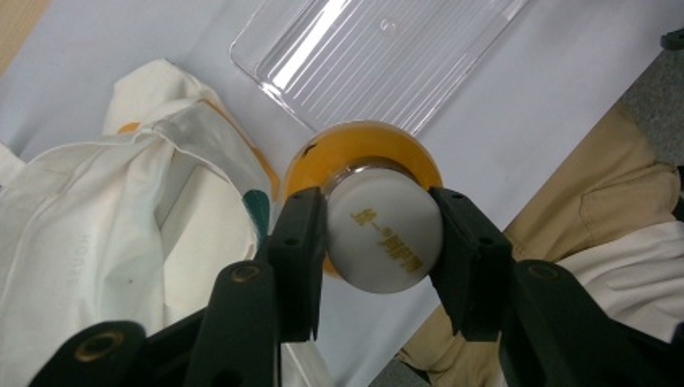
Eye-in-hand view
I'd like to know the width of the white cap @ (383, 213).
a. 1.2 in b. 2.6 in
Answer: a
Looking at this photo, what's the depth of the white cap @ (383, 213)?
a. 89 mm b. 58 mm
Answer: a
